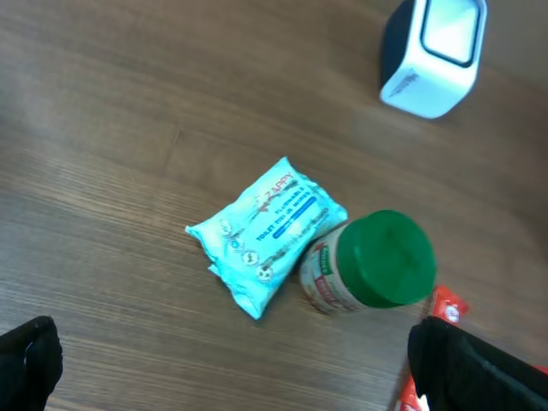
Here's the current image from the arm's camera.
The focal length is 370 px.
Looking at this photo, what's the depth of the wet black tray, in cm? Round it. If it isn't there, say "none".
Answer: none
Give a pixel on the teal sachet, and its distance along the optical axis in cm. If it isn't there, say "none".
Answer: (265, 233), 29 centimeters
How far back from the lens is pixel (259, 341), in cm? Round it.
Answer: 29 centimeters.
Distance of the small green-lidded jar from the lens, in cm? Round it. If it isn't there, say "none".
Answer: 25 centimeters.
